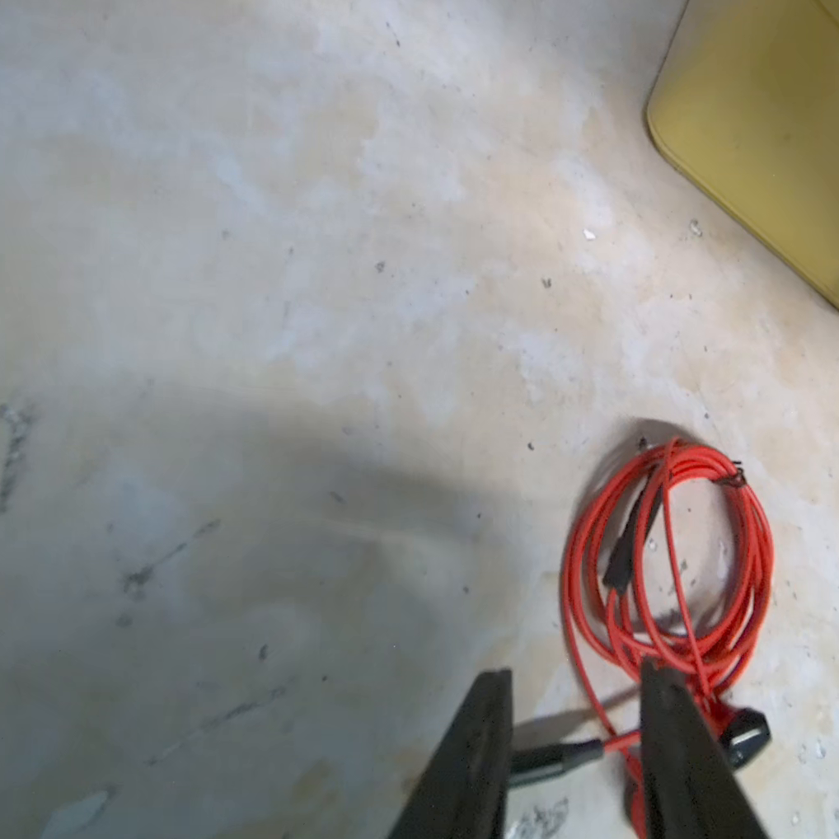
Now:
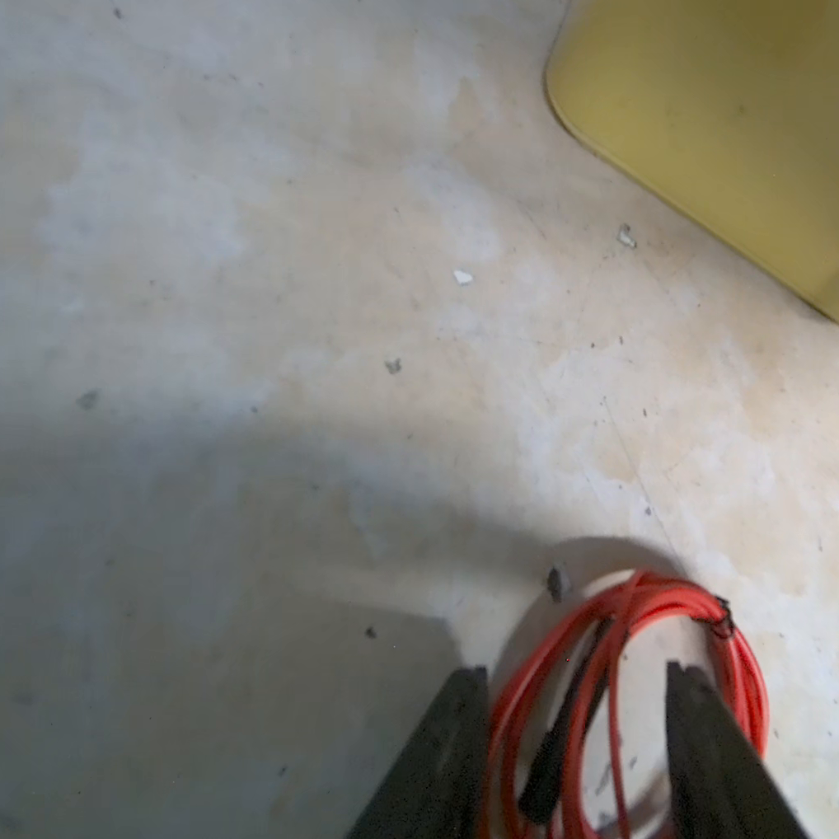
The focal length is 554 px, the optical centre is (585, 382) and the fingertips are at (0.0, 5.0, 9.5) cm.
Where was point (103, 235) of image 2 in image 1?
[389, 172]
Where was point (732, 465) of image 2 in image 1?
[766, 399]
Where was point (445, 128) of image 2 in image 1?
[580, 137]
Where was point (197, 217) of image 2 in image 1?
[438, 170]
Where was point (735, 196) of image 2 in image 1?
[776, 204]
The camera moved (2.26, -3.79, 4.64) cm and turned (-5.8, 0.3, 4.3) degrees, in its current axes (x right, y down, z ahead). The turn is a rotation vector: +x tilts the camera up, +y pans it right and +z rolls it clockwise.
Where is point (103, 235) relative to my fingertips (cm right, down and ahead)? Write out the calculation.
Same point in image 1: (389, 172)
Lens distortion: small
With the camera's turn undone = (389, 172) rotated by (5.8, -0.3, -4.3) degrees = (359, 121)
Disparity in x = 359 - 103 = 256 px
Pixels from centre = 359 - 585 = -226 px
Depth = (focal length · move right - pixels from centre · move ahead) / disparity = (554 · 2.26 - (-226) · 4.64) / 256 = (1252.04 - (-1048.64)) / 256 = 2300.68 / 256 = 9.0 cm
Right of the camera = (x - centre x) · depth / focal length = (103 - 585) · 9.0 / 554 = -7.8 cm
Down from the camera = (y - centre y) · depth / focal length = (235 - 382) · 9.0 / 554 = -2.4 cm
Offset = (right, down, depth) - fingertips = (-7.8, -2.4, 9.0) - (0.0, 5.0, 9.5) = (-7.8, -7.4, -0.5) cm
Between the fingers? no
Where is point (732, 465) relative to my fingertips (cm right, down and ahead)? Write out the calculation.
Same point in image 1: (766, 399)
Lens distortion: small
With the camera's turn undone = (766, 399) rotated by (5.8, -0.3, -4.3) degrees = (762, 329)
Disparity in y = 329 - 465 = -136 px
Pixels from centre = 329 - 382 = -53 px
Depth = (focal length · move down - pixels from centre · move ahead) / disparity = (554 · (-3.79) - (-53) · 4.64) / (-136) = (-2099.66 - (-245.92)) / (-136) = -1853.74 / (-136) = 13.6 cm
Right of the camera = (x - centre x) · depth / focal length = (732 - 585) · 13.6 / 554 = 3.6 cm
Down from the camera = (y - centre y) · depth / focal length = (465 - 382) · 13.6 / 554 = 2.0 cm
Offset = (right, down, depth) - fingertips = (3.6, 2.0, 13.6) - (0.0, 5.0, 9.5) = (3.6, -3.0, 4.1) cm
Between the fingers? no
